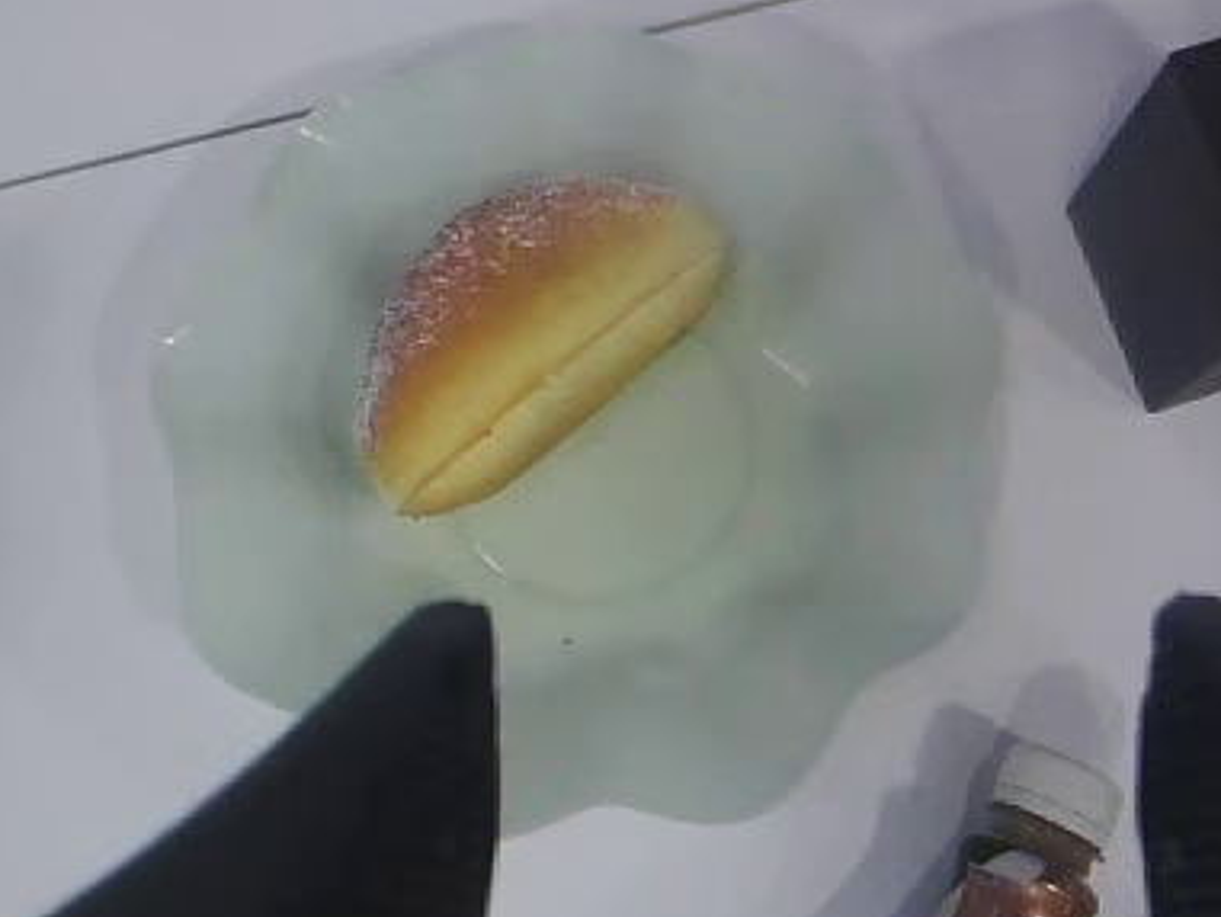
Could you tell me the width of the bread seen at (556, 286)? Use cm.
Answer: It measures about 6.2 cm.
